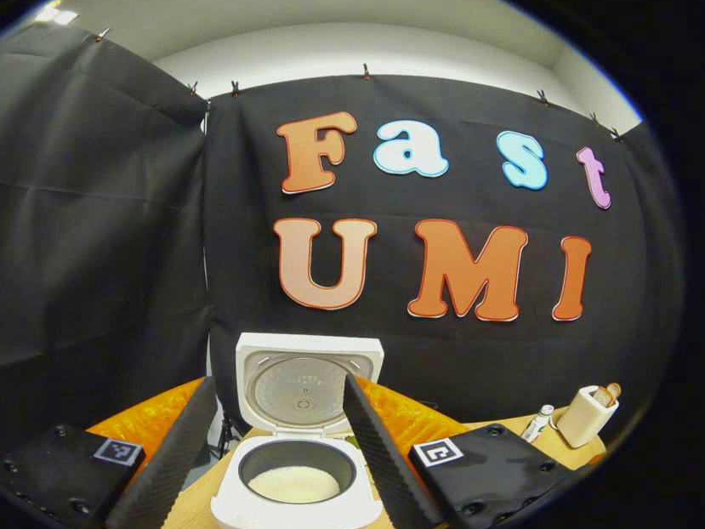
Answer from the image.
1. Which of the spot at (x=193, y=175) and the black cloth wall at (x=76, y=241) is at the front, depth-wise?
the black cloth wall at (x=76, y=241)
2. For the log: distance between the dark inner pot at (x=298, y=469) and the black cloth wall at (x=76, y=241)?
76.4 cm
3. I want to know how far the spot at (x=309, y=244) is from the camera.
82.6 cm
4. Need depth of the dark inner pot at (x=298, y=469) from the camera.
41.7 cm
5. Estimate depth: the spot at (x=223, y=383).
90.6 cm
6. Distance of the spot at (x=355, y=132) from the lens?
79.6 cm
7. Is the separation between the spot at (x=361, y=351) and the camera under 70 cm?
yep
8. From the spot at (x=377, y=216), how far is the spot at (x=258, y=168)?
46.7 cm
